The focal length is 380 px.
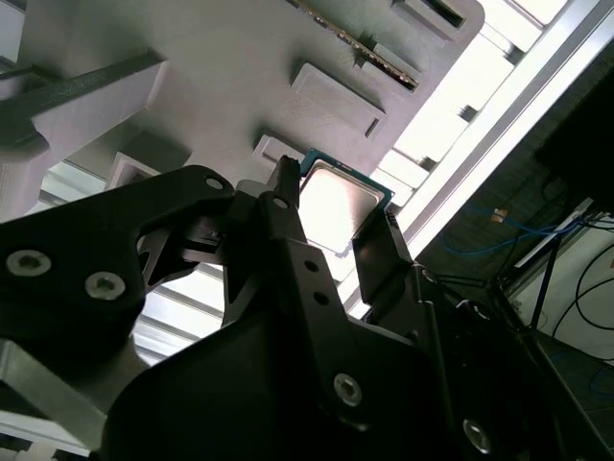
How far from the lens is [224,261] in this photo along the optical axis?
11.8 centimetres

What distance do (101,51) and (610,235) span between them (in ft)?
4.50

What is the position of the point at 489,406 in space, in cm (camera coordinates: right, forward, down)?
(3.6, 7.5, 3.5)

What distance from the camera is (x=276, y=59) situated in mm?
217

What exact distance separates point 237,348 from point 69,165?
0.25 metres

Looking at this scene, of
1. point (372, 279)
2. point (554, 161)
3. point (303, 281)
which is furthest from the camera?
point (554, 161)

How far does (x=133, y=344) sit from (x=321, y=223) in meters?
0.10

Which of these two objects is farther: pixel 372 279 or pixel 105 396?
pixel 372 279

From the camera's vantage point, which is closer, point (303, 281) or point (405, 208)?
point (303, 281)

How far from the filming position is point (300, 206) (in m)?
0.15

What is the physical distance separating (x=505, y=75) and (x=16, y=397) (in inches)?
10.44

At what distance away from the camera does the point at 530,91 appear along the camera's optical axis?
232 millimetres

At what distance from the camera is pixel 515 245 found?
1.31m

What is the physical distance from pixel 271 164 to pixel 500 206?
119.8 cm

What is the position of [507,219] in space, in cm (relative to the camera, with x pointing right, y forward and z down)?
(67.2, 126.3, -3.0)

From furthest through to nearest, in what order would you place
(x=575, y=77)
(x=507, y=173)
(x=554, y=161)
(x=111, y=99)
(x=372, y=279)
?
1. (x=507, y=173)
2. (x=554, y=161)
3. (x=575, y=77)
4. (x=111, y=99)
5. (x=372, y=279)

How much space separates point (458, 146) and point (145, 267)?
221 millimetres

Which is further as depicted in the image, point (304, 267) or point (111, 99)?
point (111, 99)

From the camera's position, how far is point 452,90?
0.23 meters

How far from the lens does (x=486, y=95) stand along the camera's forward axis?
234 millimetres

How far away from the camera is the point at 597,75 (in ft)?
3.35

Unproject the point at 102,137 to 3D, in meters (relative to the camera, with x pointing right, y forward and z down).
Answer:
(-0.132, 0.243, -0.058)

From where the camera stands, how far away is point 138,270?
73 mm
